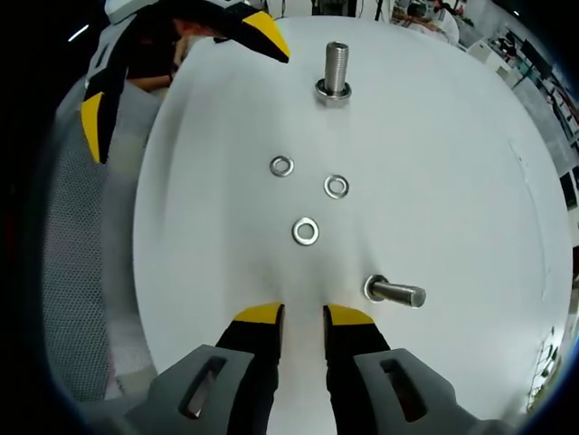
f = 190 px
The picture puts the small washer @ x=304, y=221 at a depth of 5 inches.
